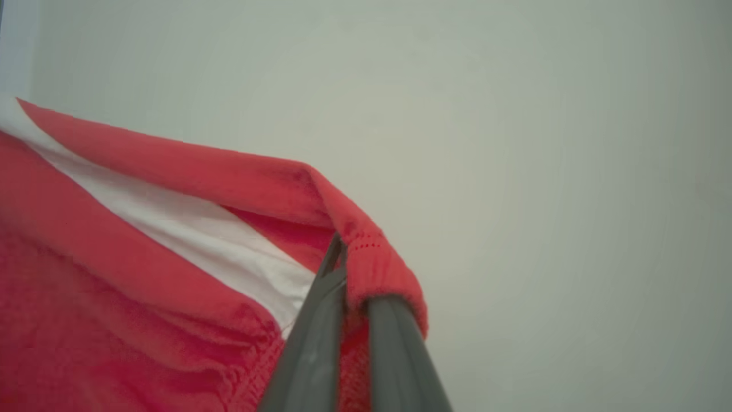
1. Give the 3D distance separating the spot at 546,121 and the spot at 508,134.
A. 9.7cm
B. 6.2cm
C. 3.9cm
C.
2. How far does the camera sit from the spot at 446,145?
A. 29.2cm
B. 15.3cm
A.
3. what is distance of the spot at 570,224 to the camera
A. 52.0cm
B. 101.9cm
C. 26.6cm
C.
